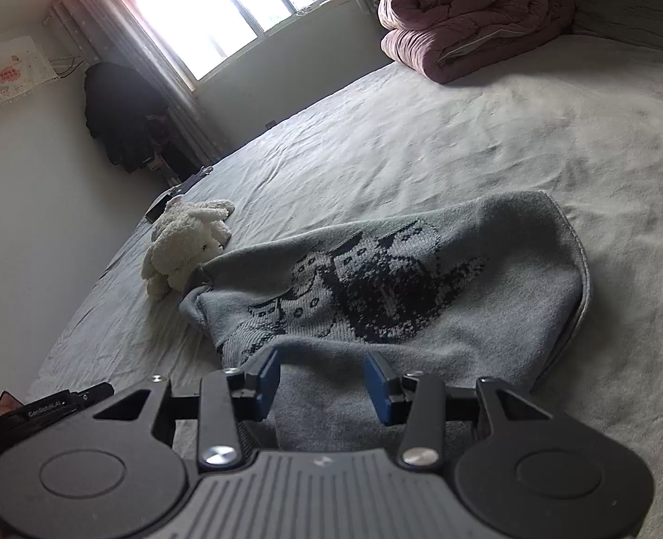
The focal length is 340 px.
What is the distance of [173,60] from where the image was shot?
2133mm

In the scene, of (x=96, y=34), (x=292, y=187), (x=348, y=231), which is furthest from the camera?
(x=96, y=34)

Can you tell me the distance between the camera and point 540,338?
0.175 m

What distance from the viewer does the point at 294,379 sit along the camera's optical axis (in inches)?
9.30

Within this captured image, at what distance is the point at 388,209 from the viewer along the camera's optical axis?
0.417 m

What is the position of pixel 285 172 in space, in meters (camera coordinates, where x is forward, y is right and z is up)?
(0.782, -0.106, 0.228)

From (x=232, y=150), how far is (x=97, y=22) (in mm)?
1686

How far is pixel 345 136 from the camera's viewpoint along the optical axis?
0.756 meters

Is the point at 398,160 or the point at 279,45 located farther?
the point at 279,45

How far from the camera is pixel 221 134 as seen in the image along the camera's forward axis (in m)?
2.468

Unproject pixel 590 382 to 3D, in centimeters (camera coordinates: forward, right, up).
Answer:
(15.4, 15.7, -6.7)

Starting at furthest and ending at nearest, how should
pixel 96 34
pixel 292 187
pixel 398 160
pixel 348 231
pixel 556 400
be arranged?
pixel 96 34
pixel 292 187
pixel 398 160
pixel 348 231
pixel 556 400

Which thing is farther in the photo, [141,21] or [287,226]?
[141,21]

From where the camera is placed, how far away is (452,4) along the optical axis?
59.7cm

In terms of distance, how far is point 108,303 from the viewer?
34.90 inches

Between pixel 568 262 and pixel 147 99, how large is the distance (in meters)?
2.718

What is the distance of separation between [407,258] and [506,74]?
1.809 ft

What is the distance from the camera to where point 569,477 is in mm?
42

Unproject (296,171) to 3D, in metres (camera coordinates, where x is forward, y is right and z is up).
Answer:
(0.734, -0.075, 0.216)

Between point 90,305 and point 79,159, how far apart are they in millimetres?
1545

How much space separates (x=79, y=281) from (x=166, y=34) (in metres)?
2.038

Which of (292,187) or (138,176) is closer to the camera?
(292,187)

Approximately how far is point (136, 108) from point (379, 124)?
2209 mm
